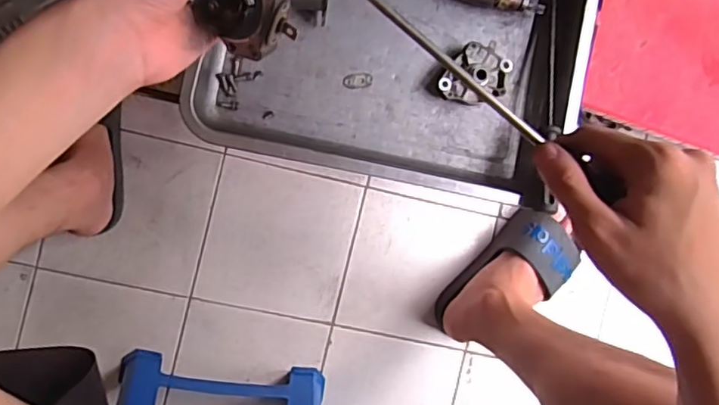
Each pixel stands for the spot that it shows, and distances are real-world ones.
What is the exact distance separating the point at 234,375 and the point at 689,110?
714 mm

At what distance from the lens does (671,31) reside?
2.342 ft

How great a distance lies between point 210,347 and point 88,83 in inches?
22.87

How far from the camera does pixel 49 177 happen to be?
56.7cm

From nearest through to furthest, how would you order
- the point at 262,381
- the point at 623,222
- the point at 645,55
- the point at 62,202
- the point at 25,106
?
the point at 25,106
the point at 623,222
the point at 62,202
the point at 645,55
the point at 262,381

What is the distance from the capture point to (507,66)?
594 mm

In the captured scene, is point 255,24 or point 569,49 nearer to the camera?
point 255,24

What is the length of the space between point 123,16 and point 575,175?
0.24 meters

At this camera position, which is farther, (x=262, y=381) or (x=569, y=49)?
(x=262, y=381)

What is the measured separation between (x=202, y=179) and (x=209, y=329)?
0.21 metres

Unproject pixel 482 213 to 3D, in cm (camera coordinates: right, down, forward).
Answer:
(17.7, 1.3, 83.9)

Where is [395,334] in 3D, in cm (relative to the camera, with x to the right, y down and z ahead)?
(4.8, 18.5, 82.6)

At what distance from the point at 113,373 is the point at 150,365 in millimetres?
57

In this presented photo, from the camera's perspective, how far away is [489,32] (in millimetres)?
613

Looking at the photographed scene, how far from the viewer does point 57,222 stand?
57.0cm

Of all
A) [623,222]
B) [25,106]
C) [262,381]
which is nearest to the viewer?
[25,106]

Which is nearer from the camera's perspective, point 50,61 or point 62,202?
point 50,61

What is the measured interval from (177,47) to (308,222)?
19.70 inches

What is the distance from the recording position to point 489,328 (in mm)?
726

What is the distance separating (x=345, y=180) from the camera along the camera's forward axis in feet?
2.59

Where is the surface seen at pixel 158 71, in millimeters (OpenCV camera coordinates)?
(-108, -70, 292)

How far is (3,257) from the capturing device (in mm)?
473

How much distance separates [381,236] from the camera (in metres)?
0.81
